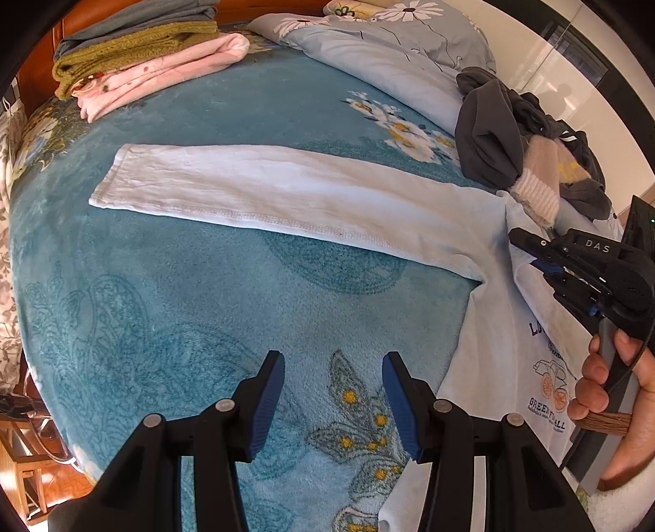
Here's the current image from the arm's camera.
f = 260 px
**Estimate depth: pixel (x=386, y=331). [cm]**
about 16.2 cm

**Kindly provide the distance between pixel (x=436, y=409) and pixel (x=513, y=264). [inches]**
about 7.8 in

